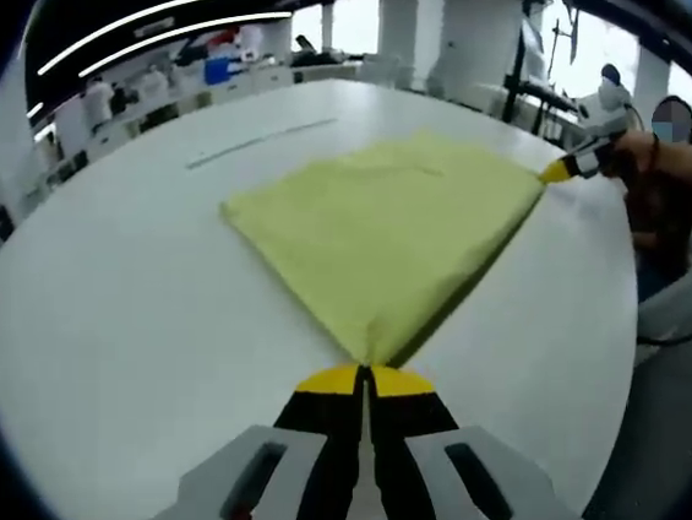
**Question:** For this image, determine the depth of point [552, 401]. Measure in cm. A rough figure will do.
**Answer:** 10 cm

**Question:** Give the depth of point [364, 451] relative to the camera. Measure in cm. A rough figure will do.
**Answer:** 10 cm

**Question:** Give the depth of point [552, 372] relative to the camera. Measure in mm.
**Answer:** 117 mm

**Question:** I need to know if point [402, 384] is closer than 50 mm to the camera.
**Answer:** no

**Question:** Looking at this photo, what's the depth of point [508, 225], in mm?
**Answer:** 218 mm

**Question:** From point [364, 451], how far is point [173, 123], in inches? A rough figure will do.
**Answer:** 37 in

